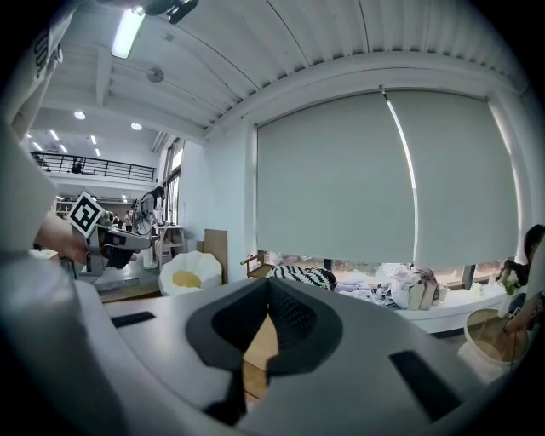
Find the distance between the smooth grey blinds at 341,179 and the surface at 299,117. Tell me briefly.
Best guess: 3ft.
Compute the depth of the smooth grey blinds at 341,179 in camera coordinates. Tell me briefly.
Close to 4ft.
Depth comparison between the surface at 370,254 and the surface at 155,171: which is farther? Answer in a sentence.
The surface at 155,171 is further away.
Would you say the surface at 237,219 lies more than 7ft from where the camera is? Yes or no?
no
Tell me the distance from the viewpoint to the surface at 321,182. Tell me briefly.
About 4ft from the camera.
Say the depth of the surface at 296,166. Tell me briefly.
Approximately 5ft.
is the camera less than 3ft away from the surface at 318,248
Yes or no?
no
